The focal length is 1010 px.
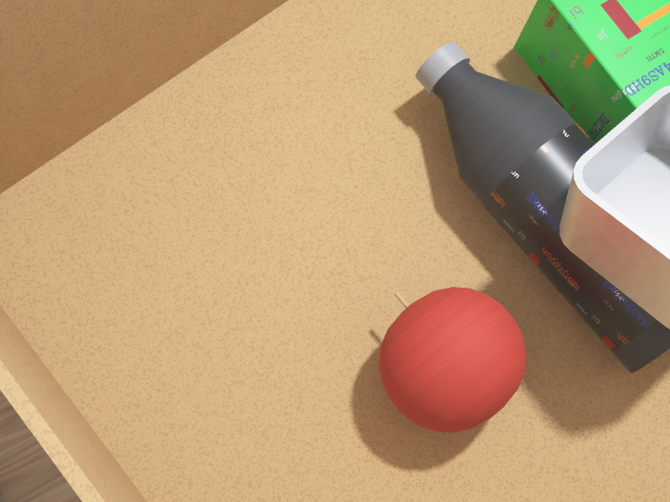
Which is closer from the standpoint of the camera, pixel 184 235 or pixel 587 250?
pixel 587 250

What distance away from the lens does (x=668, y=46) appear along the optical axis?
559mm

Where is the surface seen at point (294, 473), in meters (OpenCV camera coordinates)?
(-0.022, 0.120, 0.542)

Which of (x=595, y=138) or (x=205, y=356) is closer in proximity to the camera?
(x=205, y=356)

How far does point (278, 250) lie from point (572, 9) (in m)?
0.213

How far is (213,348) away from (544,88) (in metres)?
0.258

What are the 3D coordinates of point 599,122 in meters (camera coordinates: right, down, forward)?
(0.154, -0.075, 0.587)

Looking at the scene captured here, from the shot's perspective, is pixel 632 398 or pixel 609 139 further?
pixel 632 398

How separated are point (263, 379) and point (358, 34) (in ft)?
0.727

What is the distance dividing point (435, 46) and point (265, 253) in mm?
171

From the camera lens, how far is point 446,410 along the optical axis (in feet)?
1.631

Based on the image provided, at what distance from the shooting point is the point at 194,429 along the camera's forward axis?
1.788ft

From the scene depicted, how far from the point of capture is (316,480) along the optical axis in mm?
542

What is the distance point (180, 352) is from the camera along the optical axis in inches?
21.91

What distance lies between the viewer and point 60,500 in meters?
0.532

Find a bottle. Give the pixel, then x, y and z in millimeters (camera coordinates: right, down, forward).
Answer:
(530,189), at (104, -33, 535)

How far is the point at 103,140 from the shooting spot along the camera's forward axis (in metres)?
0.589

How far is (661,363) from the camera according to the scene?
0.576 meters
